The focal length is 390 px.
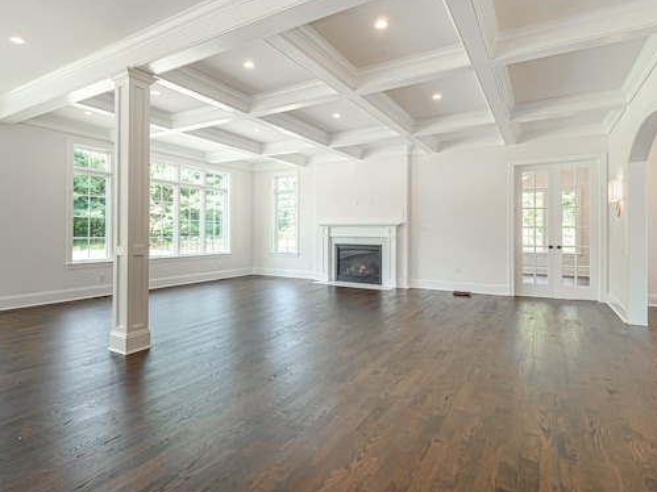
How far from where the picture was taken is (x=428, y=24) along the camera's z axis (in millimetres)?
3456

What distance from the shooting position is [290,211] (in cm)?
1002

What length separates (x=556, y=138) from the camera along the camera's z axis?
274 inches

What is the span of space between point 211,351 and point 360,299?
3531 mm

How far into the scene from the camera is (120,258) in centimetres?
370

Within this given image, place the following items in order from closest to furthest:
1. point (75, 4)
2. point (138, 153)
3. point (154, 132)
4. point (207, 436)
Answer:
1. point (207, 436)
2. point (75, 4)
3. point (138, 153)
4. point (154, 132)

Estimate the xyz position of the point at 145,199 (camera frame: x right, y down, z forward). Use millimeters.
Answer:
(-1837, -468, 3810)

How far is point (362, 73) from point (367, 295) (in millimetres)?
4112

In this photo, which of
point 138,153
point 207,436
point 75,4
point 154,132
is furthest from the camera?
point 154,132

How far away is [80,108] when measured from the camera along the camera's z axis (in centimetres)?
566

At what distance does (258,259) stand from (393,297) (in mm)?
4585

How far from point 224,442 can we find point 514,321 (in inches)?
170

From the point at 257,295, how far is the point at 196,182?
3.47 meters

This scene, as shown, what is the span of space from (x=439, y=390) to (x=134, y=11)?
3.91m

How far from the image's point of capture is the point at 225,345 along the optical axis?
13.3 feet

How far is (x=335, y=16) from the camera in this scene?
330 centimetres

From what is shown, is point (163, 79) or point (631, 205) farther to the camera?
point (631, 205)

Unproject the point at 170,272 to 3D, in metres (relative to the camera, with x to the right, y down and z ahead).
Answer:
(-3.38, 0.57, 8.18)

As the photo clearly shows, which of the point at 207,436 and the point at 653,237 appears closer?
the point at 207,436

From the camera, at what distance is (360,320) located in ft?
17.2

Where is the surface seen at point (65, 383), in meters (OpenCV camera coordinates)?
(-2.05, 1.07, 2.95)

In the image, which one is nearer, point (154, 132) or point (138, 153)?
point (138, 153)

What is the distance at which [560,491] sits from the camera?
1.88 m
